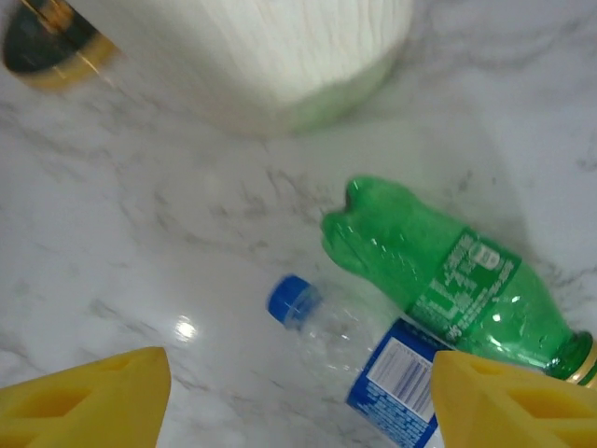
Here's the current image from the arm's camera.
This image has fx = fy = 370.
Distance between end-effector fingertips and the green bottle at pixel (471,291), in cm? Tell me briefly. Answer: 11.5 cm in a straight line.
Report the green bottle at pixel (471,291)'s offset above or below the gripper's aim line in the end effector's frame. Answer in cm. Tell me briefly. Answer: Move 2.9 cm down.
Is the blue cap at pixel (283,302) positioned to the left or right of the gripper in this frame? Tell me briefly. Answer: From what I can see, left.
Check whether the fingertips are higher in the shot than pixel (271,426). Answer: Yes.
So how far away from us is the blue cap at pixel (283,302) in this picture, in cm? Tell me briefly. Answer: Maybe 22.3 cm.
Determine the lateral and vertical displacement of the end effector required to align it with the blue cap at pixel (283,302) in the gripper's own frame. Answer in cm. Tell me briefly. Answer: Go 1.1 cm left and 6.3 cm down.
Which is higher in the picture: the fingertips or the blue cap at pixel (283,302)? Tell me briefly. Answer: The blue cap at pixel (283,302) is higher in the picture.
